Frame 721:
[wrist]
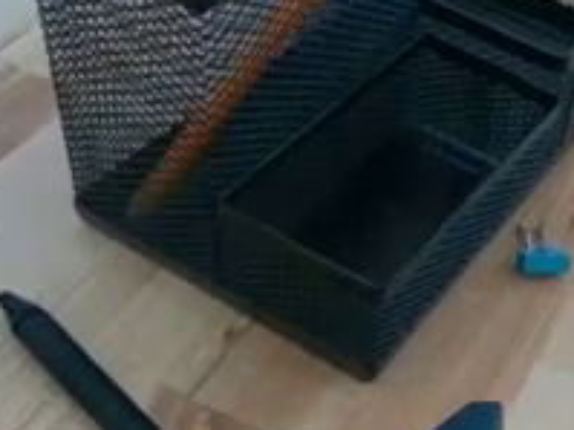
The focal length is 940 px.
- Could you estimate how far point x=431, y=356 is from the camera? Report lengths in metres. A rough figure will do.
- 0.26 metres.
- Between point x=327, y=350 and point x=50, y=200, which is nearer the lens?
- Point x=327, y=350.
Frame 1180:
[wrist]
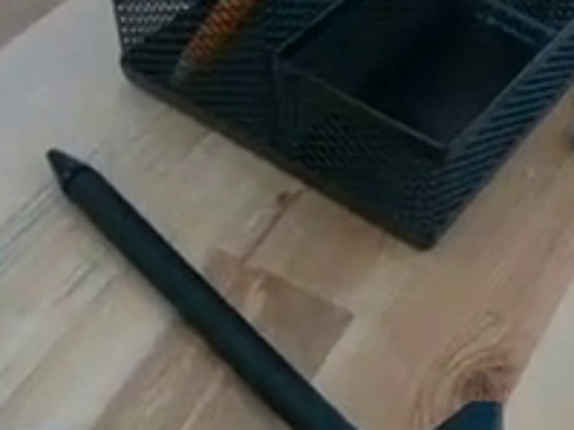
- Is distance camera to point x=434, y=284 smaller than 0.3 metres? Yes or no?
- Yes.
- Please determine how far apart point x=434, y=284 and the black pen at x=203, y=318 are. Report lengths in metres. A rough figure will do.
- 0.06 metres.
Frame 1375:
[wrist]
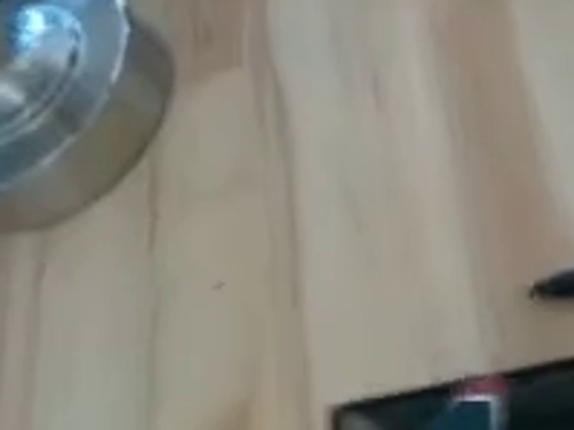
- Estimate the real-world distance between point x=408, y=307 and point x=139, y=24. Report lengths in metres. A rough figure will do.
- 0.22 metres.
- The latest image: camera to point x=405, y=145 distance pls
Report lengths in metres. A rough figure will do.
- 0.40 metres.
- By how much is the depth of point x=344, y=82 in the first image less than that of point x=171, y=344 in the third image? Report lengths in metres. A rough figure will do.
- 0.13 metres.
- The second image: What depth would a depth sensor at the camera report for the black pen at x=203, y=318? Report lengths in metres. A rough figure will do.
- 0.23 metres.
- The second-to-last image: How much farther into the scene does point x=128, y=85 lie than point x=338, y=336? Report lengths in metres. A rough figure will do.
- 0.06 metres.
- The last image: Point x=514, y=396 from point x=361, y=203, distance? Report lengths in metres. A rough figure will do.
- 0.12 metres.
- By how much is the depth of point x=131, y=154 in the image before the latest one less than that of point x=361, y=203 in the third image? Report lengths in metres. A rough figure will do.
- 0.13 metres.
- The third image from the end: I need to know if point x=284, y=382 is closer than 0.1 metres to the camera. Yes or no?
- No.
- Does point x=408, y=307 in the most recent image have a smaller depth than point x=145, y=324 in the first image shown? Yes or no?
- No.
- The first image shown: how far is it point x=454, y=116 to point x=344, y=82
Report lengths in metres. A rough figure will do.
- 0.06 metres.
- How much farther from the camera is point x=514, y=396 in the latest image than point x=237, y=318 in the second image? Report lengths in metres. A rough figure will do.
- 0.08 metres.
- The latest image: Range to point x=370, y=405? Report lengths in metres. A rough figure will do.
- 0.30 metres.
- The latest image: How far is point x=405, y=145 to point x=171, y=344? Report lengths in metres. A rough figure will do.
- 0.13 metres.
